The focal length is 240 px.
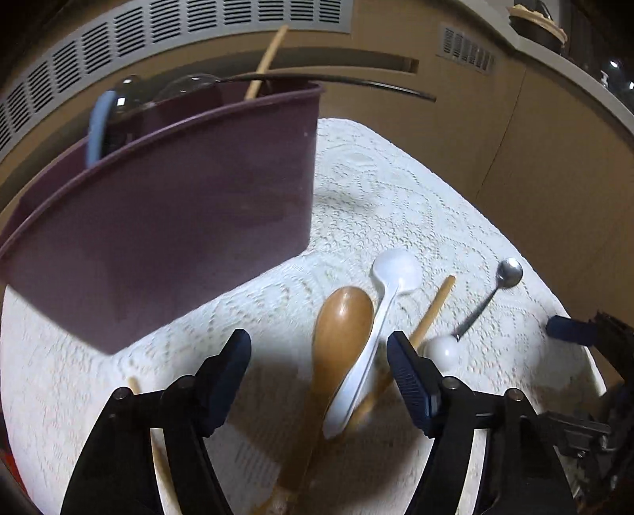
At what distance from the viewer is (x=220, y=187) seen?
88 mm

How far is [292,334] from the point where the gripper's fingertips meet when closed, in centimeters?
1.4

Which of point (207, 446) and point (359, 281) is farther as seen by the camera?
point (359, 281)

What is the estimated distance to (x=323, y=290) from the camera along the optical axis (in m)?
0.148

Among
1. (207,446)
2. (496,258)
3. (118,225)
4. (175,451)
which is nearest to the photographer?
(175,451)

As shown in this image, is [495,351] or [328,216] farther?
[328,216]

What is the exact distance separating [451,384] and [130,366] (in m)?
0.169

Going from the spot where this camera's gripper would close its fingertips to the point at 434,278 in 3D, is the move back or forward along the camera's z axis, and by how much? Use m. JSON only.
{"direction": "forward", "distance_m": 0.027}

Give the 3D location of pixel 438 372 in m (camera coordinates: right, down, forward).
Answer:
(0.046, 0.040, 0.080)

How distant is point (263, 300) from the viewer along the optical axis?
141 millimetres

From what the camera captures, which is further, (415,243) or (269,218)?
(415,243)

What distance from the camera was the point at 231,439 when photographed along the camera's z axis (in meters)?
0.095

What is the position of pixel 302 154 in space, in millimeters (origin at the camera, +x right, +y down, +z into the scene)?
(-7, -50, 99)

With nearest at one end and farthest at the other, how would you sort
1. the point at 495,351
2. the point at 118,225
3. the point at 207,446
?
1. the point at 118,225
2. the point at 207,446
3. the point at 495,351

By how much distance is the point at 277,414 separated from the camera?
10.5 centimetres

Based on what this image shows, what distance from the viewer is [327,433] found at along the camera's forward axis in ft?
0.330

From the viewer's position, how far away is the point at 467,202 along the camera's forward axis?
216mm

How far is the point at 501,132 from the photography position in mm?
494

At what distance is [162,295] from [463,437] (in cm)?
14.1

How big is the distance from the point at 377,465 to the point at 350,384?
48mm

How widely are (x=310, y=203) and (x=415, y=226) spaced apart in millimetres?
99

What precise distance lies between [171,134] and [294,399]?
126 millimetres

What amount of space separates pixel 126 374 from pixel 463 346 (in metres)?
0.212

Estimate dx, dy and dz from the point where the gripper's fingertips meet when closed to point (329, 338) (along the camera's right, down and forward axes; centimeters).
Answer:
(0.6, 0.3, -0.5)

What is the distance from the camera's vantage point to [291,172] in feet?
0.341

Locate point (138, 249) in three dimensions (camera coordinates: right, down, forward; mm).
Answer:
(-75, -8, 82)

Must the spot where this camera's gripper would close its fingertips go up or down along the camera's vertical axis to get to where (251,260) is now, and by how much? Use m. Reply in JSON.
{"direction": "up", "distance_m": 0.039}
